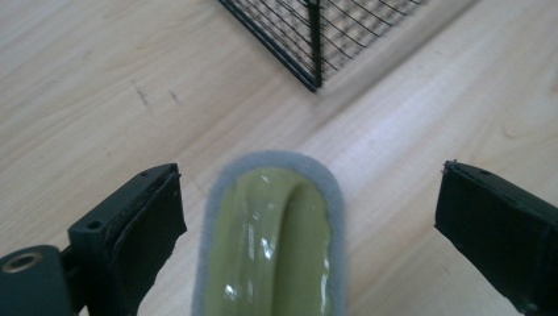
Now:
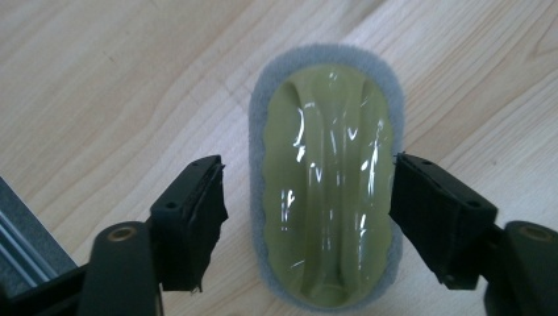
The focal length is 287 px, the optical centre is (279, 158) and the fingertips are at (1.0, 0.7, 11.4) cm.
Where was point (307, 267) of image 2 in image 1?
out of view
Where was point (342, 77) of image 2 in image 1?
[276, 179]
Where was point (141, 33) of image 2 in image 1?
[137, 135]
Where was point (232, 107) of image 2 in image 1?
[199, 199]
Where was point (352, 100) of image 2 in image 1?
[276, 201]
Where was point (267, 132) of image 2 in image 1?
[217, 224]
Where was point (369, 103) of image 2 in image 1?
[301, 204]
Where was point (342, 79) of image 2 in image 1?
[274, 182]
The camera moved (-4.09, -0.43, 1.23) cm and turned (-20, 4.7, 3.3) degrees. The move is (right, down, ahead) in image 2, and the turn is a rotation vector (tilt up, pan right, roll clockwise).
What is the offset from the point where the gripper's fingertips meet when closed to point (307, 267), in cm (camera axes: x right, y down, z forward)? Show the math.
Same point in image 1: out of view, so can't triangulate
Estimated depth ≈ 13.3 cm
Right of the camera = (x - centre x) · depth / focal length = (307 - 279) · 13.3 / 287 = 1.3 cm
Down from the camera = (y - centre y) · depth / focal length = (267 - 158) · 13.3 / 287 = 5.1 cm
Offset = (right, down, depth) - fingertips = (1.3, 5.1, 13.3) - (1.0, 0.7, 11.4) = (0.3, 4.4, 1.9) cm
If I closed now, would that point be between the fingertips? no
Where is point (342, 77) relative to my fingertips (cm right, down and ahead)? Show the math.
Same point in image 1: (276, 179)
Lens distortion: small
Corrected for the turn = (276, 179) rotated by (20, -4.7, -3.3) degrees = (250, 77)
Shift in x = 250 - 342 = -92 px
Pixels from centre = 250 - 279 = -29 px
Depth = (focal length · move right - pixels from centre · move ahead) / shift = (287 · (-4.09) - (-29) · 1.23) / (-92) = (-1173.83 - (-35.67)) / (-92) = -1138.16 / (-92) = 12.4 cm
Right of the camera = (x - centre x) · depth / focal length = (342 - 279) · 12.4 / 287 = 2.7 cm
Down from the camera = (y - centre y) · depth / focal length = (77 - 158) · 12.4 / 287 = -3.5 cm
Offset = (right, down, depth) - fingertips = (2.7, -3.5, 12.4) - (1.0, 0.7, 11.4) = (1.7, -4.2, 1.0) cm
If I closed now, would that point be between the fingertips? no
